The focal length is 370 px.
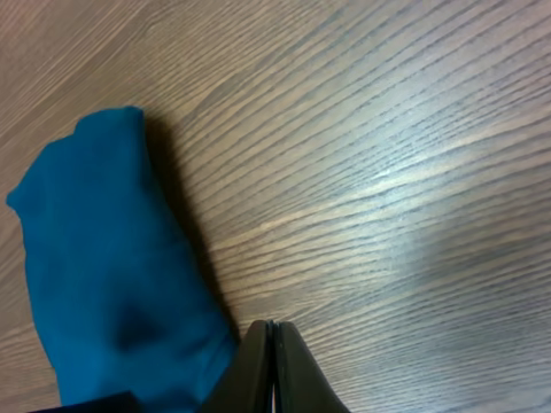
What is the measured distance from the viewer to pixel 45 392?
423 mm

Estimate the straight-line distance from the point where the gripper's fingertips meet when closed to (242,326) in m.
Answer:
0.230

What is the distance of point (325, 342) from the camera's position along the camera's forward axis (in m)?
0.285

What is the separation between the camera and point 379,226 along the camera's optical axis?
263 mm

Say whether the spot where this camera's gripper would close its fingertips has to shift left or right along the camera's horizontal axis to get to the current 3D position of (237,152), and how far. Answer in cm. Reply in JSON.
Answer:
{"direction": "left", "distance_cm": 3.0}

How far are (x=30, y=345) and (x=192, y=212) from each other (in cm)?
28.5

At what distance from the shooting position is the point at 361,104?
26.2 centimetres

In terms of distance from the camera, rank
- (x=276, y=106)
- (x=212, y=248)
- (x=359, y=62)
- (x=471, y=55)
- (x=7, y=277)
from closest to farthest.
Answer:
(x=471, y=55) < (x=359, y=62) < (x=276, y=106) < (x=212, y=248) < (x=7, y=277)

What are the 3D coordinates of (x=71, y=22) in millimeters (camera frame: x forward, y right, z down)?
(366, -204, -184)

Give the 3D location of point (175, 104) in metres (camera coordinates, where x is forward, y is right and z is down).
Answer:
(0.324, -0.088, -0.089)

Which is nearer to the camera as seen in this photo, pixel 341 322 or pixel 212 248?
pixel 341 322

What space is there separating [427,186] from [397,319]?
9.5 centimetres

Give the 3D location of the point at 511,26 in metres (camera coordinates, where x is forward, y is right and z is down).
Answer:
(0.223, 0.142, -0.108)

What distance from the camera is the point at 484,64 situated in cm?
23.0

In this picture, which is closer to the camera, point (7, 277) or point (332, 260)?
point (332, 260)

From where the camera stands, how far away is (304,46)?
275mm

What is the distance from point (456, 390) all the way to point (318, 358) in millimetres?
96

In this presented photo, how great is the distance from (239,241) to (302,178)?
7.5 cm

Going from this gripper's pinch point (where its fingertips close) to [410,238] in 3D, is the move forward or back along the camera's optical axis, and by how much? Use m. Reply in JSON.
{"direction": "forward", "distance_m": 0.160}

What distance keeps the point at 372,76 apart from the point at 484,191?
106mm

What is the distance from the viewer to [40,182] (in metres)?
0.322

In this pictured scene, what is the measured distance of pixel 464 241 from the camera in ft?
0.794

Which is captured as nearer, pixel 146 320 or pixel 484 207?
pixel 484 207

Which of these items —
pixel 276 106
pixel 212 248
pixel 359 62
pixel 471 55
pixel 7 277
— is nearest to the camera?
pixel 471 55

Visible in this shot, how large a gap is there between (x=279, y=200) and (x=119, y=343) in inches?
6.62

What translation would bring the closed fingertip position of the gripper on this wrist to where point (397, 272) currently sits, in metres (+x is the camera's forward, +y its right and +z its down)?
(0.165, 0.086, 0.012)

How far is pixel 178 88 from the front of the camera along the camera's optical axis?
321 millimetres
